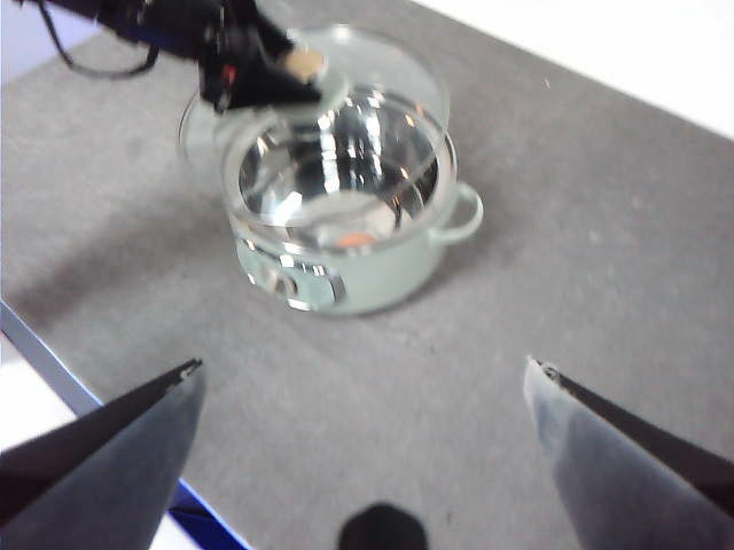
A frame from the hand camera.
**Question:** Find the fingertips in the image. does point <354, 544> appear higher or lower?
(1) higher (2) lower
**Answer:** 2

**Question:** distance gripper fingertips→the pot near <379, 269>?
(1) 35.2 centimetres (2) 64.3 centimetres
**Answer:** 1

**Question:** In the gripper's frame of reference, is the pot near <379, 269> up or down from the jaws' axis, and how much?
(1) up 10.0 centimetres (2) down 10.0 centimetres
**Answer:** 2

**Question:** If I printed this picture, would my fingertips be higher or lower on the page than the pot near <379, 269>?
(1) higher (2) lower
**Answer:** 2

